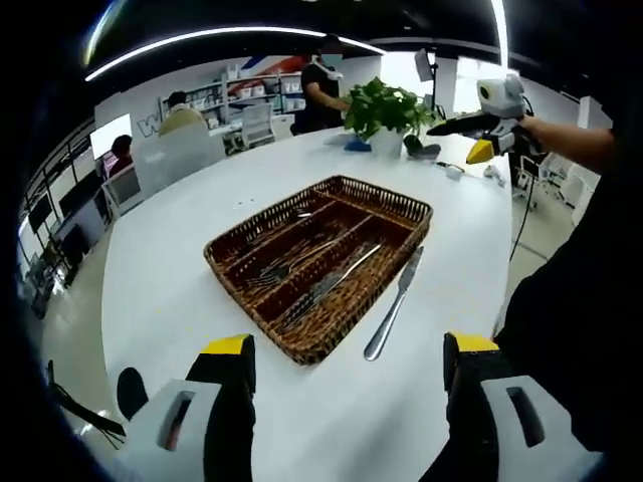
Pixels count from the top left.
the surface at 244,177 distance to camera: 656 millimetres
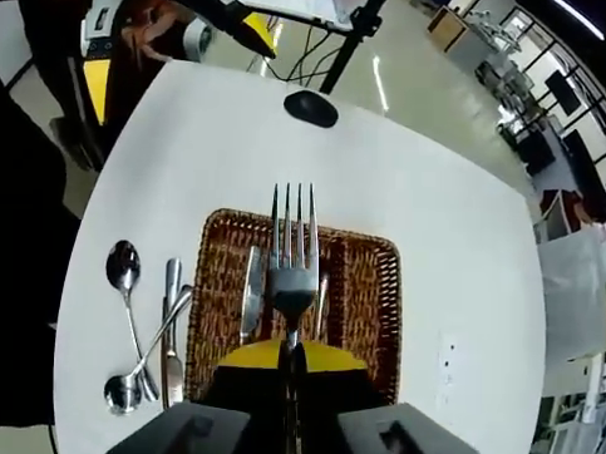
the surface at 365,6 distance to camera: 439 millimetres
